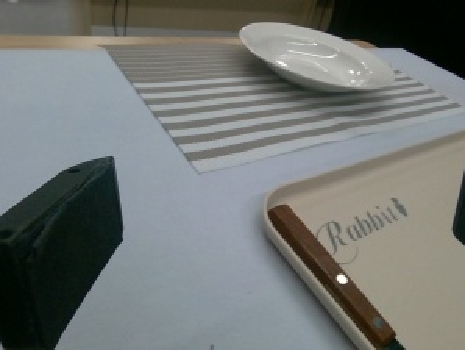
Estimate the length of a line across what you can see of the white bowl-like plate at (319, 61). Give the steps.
Actual size ~ 19.8 cm
Edges: (239, 37), (390, 82)
Size in pixels = sqrt((390 - 239)**2 + (82 - 37)**2) = 158 px
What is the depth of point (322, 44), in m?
0.520
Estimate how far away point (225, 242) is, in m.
0.209
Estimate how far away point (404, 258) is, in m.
0.228
